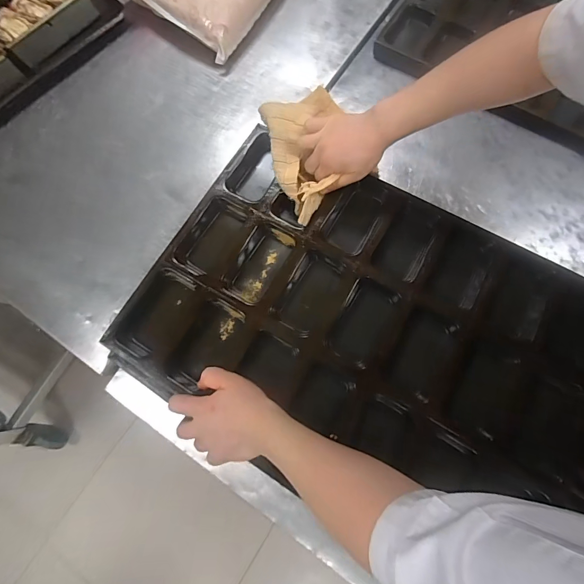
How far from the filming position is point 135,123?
26.64 inches

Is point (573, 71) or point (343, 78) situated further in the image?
point (343, 78)

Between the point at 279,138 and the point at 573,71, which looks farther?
the point at 279,138

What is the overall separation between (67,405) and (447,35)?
1.650 m

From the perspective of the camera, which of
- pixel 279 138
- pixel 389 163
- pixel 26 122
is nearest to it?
pixel 279 138

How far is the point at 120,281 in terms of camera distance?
0.626 metres

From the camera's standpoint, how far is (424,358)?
0.472m

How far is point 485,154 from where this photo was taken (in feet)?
1.940

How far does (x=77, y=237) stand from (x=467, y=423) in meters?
0.662

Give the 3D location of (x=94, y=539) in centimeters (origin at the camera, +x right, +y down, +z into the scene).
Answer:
(-69.3, 87.3, 150.3)

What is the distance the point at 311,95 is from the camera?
2.068 feet

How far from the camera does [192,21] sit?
65.5cm

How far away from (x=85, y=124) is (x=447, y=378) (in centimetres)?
75.8

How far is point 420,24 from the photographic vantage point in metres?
0.663

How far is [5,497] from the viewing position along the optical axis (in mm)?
1399

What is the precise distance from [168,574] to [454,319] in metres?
1.478

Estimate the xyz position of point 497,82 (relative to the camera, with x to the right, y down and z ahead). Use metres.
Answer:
(0.216, -0.220, 0.330)

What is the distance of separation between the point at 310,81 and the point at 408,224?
377mm

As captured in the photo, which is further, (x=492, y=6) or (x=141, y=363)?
(x=492, y=6)

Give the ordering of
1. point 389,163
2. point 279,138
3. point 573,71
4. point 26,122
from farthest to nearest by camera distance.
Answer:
point 26,122, point 389,163, point 279,138, point 573,71

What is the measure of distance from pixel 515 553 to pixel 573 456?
0.294 meters

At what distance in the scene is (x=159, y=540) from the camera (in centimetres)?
152.8

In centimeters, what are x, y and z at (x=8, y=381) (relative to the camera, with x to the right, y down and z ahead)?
(-98.9, 30.0, 144.5)
